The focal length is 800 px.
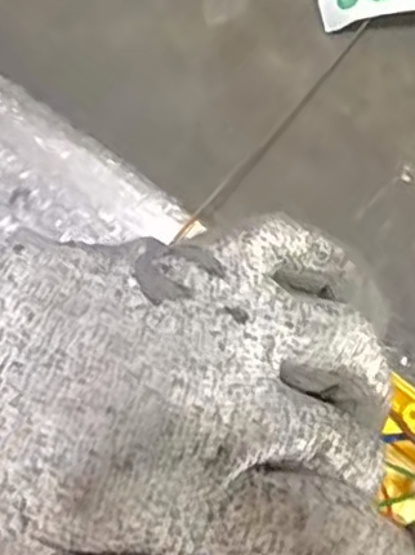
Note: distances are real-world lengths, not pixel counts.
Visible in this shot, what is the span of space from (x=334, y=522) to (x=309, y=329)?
0.041 metres

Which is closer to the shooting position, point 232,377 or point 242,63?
point 232,377

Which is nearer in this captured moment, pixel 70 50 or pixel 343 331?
pixel 343 331

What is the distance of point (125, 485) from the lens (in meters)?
0.166

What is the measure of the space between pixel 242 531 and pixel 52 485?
0.127ft

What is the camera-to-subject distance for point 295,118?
0.309 meters

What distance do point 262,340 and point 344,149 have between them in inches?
5.48

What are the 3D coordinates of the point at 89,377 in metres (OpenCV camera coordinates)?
(-0.024, 0.020, 0.177)

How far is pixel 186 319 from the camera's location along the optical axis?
0.612 ft

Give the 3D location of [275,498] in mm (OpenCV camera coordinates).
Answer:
(14, 43, 168)

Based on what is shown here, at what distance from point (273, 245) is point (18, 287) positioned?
2.33 inches

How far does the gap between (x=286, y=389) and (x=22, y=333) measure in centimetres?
5.9

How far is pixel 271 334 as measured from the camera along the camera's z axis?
0.614 feet

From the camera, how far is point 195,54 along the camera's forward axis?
0.318 meters

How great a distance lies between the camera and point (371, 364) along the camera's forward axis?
0.621 ft

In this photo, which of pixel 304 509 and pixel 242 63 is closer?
pixel 304 509

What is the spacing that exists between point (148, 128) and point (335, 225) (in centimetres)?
8.3

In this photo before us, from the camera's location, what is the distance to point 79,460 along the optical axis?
0.558 ft

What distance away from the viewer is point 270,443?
0.177 metres

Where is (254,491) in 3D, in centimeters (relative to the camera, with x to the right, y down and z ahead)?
(1.0, 4.2, 16.8)

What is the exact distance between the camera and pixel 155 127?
1.035 feet
